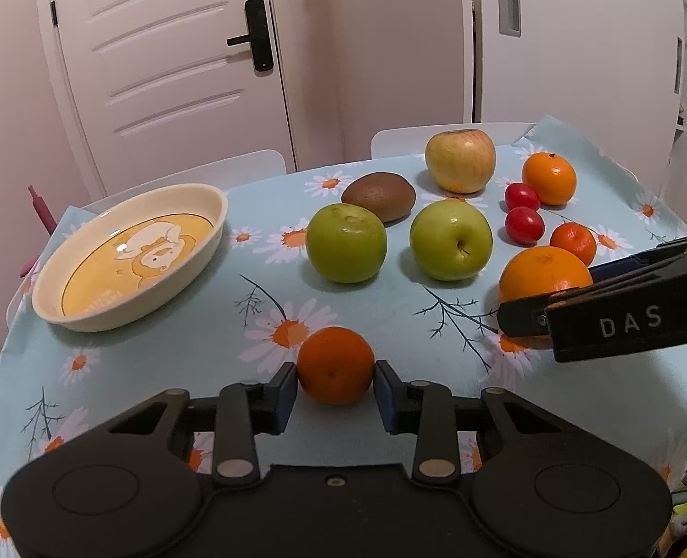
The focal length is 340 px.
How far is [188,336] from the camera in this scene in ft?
0.659

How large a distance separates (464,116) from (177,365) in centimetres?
49.7

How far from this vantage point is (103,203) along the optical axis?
323 mm

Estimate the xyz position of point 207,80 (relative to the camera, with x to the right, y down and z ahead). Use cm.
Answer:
(-45.1, -67.2, 94.3)

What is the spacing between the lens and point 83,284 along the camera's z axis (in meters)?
0.247

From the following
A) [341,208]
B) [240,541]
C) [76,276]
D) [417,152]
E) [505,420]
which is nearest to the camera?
[240,541]

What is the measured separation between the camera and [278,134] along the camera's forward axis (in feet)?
3.725

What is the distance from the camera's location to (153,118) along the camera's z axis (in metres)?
0.957

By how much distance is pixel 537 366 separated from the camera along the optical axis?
0.525 feet

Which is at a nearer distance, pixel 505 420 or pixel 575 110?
pixel 505 420

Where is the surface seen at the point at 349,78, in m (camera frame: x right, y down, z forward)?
(0.020, -0.622, 0.931)

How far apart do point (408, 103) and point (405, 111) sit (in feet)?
0.088

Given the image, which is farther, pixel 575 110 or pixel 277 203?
pixel 575 110

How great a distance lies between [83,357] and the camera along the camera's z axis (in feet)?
0.623

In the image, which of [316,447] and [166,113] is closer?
[316,447]

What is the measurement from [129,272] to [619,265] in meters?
0.358

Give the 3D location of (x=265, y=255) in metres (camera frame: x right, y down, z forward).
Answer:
(-0.060, -0.018, 0.261)

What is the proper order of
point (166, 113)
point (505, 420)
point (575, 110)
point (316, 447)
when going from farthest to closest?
point (166, 113), point (575, 110), point (316, 447), point (505, 420)

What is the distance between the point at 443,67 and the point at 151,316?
1.738ft

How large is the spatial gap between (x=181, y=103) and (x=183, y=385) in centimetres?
113.0

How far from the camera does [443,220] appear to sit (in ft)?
0.644

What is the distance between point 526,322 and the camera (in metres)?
0.144

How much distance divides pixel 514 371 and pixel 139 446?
0.170 meters
